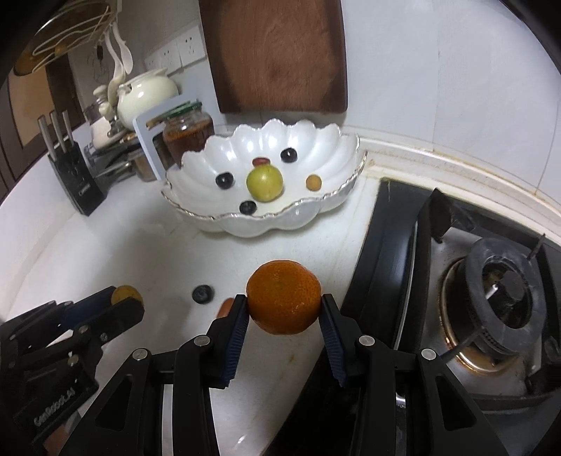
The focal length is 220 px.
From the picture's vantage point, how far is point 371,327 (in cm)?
16.4

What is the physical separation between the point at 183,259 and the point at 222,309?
0.354ft

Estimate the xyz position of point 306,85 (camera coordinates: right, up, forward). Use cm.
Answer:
(3.7, 25.0, 28.2)

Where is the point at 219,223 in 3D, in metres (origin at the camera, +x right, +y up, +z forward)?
(-0.061, 0.017, 0.200)

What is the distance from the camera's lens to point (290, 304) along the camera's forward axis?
0.349 ft

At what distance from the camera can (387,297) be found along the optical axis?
7.09 inches

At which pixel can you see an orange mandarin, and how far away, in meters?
(283, 296), 0.108 meters

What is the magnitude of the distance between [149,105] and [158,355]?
0.494m

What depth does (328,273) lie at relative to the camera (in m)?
0.214

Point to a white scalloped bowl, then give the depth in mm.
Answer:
(305, 213), 203 mm

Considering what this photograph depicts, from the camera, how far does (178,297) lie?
216 mm

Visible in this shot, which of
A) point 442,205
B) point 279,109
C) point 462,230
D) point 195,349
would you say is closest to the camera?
point 195,349

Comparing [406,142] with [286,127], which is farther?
[286,127]

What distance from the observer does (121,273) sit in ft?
0.830

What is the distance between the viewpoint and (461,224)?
160mm

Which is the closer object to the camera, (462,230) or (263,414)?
(263,414)

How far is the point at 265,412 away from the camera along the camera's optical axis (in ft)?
0.426

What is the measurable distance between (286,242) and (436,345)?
0.632 ft

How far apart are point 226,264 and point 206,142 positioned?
243 millimetres

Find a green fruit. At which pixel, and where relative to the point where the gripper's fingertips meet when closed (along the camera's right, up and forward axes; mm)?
(264, 184), offset (-25, 108, 136)

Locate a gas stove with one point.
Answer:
[491,298]

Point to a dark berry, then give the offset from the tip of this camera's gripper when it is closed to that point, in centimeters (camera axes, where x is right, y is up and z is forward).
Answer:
(203,293), offset (-8.2, -1.6, 7.3)

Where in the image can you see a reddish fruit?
(226, 306)
